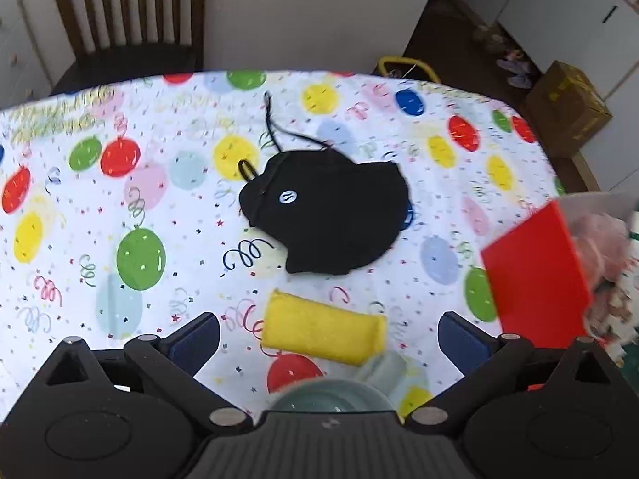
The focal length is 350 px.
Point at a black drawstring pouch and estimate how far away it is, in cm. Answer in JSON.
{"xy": [333, 217], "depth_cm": 26.8}
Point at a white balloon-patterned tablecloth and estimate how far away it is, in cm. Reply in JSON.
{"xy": [80, 203], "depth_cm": 24.8}
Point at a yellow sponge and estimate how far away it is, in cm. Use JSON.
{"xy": [324, 332], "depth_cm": 24.0}
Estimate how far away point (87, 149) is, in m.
0.268
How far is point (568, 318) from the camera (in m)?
0.210
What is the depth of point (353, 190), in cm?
28.2
